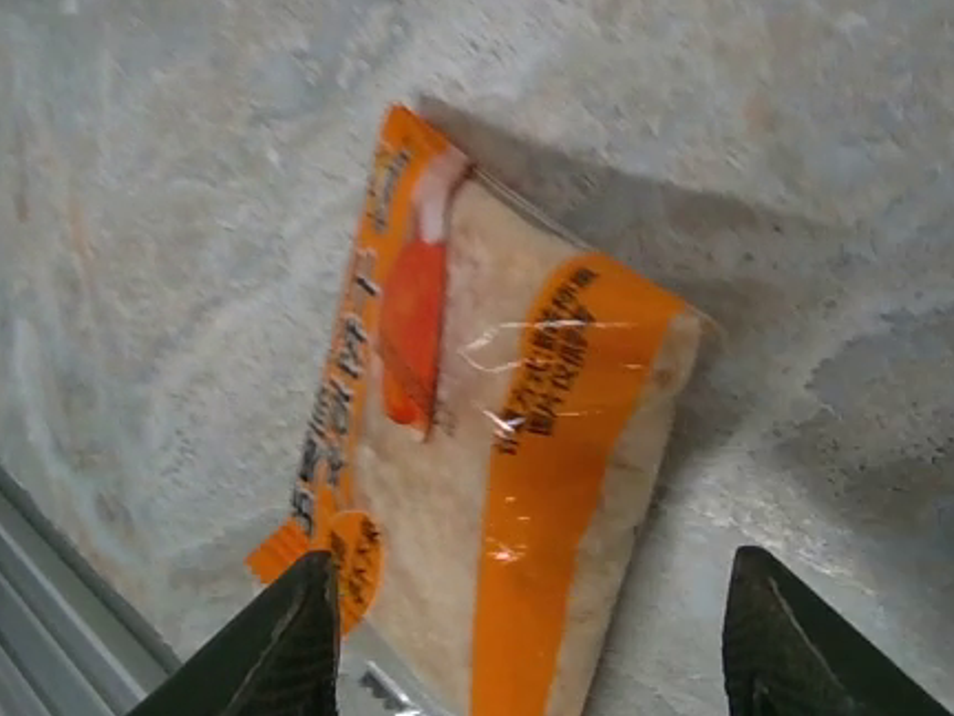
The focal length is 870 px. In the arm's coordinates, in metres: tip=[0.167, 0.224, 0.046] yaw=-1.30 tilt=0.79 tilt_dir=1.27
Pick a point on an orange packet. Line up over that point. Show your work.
Orange packet: pixel (497, 498)
Going straight down, the gripper lands at: (709, 508)
Gap right in the image ≈ -0.021 m
Gap up in the image ≈ 0.003 m
Image right, in the arm's axes = (cos(yaw), sin(yaw)) = (cos(-1.30), sin(-1.30)) = (0.267, -0.964)
Image up, in the arm's axes = (-sin(yaw), cos(yaw)) = (0.964, 0.267)
Move = gap right · image right + gap up · image up = -0.021 · (0.267, -0.964) + 0.003 · (0.964, 0.267) = (-0.003, 0.021) m
Target = tip + move = (0.167, 0.224) + (-0.003, 0.021) = (0.164, 0.245) m
Length of the move = √((-0.003)² + 0.021²) = 0.021 m
Lined up before the move (within 0.02 m)? 0.021 ≥ 0.02, so no
